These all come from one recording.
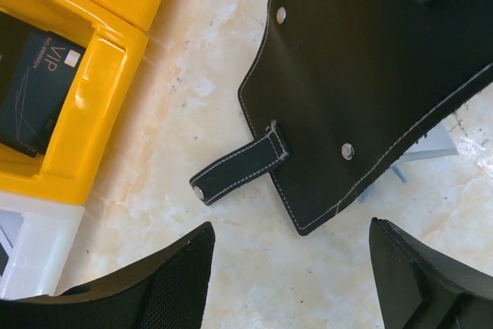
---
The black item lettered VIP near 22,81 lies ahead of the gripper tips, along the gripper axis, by 13.8 centimeters.
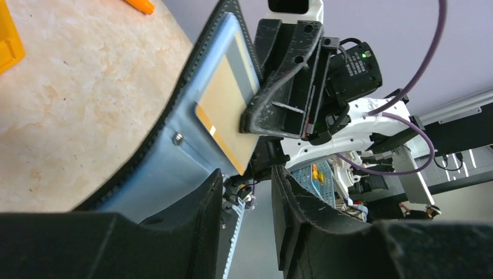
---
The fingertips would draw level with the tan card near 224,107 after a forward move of 2.0 centimeters.
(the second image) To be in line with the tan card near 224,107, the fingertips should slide 1.4 centimeters left.
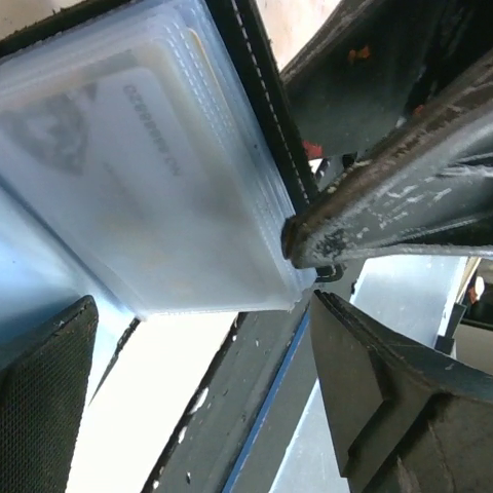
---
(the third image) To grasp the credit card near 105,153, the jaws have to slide left.
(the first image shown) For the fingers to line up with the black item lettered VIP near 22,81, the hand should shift 20.7 centimeters left.
